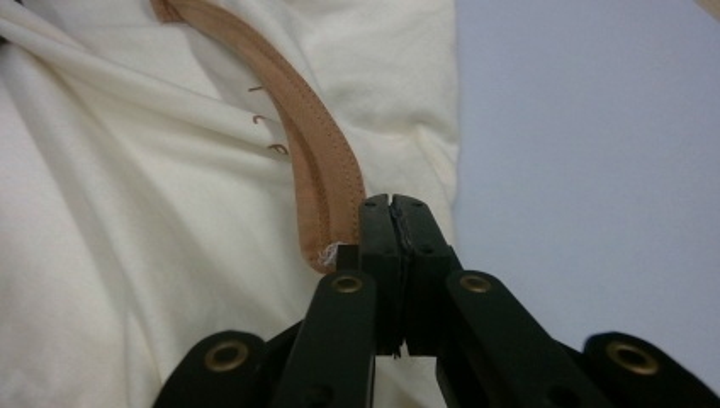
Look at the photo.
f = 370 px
Q1. Ranking the spot at [384, 230] and the spot at [569, 41] by distance from the camera, which comes out farther?
A1. spot at [569, 41]

Q2. Farther one, the spot at [270, 177] or the spot at [488, 34]?
A2. spot at [488, 34]

Q3. Say which is nearer to the lens: the spot at [111, 172] or the spot at [588, 211].
A3. spot at [111, 172]

Q4. Find the depth of the spot at [107, 388]. Use inches. Digits only.
A4. 3.2

Q5. Checking: how far is the spot at [384, 230] from the spot at [588, 211], in inches? Digits only.
A5. 5.2

